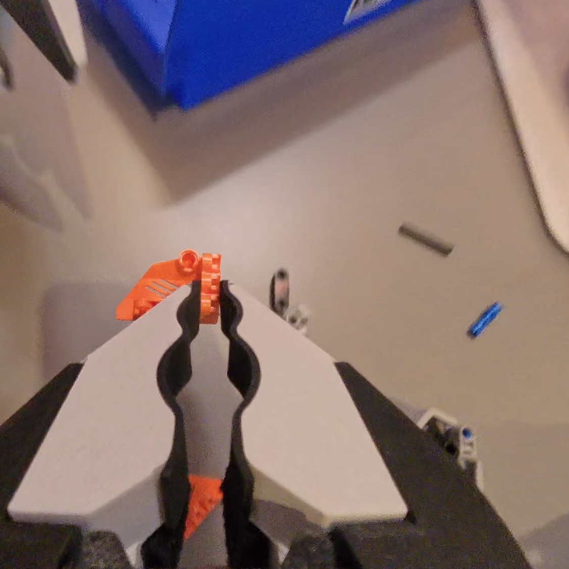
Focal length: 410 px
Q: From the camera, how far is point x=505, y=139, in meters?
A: 0.301m
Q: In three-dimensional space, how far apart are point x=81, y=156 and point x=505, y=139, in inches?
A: 10.4in
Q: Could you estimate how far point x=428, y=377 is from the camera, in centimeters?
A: 23.1cm
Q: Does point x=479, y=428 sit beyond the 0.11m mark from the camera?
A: yep
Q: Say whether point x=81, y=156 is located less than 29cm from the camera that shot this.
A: yep
